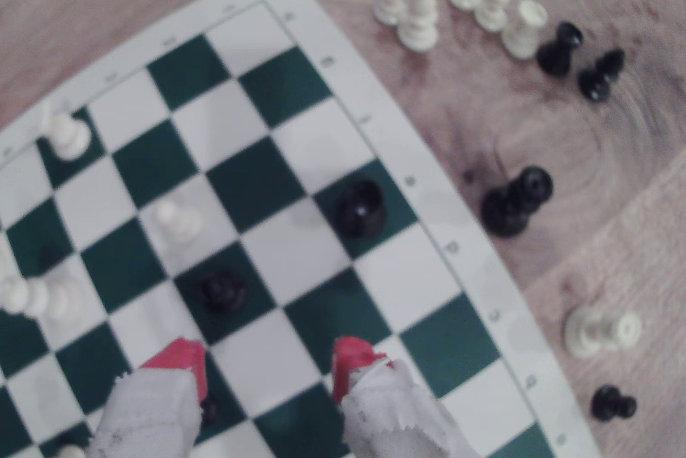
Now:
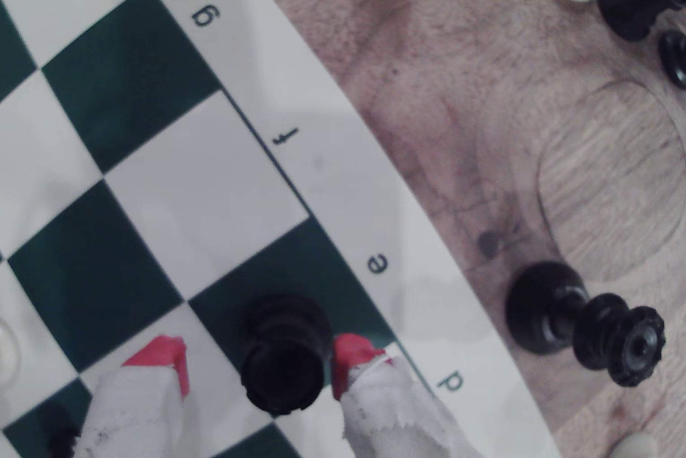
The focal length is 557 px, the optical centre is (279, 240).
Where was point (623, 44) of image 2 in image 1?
[551, 78]
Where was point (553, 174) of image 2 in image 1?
[504, 144]
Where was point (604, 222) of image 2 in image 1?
hidden
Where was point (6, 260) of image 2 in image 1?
[206, 173]
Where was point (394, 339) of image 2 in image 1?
[419, 222]
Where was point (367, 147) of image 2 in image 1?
[405, 127]
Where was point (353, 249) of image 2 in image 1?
[398, 173]
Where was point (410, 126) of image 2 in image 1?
[426, 118]
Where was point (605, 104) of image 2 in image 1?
[537, 110]
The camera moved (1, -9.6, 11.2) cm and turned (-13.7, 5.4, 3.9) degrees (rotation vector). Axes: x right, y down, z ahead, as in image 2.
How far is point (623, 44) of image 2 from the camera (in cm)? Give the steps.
In image 1: (551, 78)
Lens distortion: too large to triangulate
Depth ≈ 12.6 cm
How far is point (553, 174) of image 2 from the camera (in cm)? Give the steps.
In image 1: (504, 144)
Lens distortion: too large to triangulate
Depth ≈ 13.0 cm
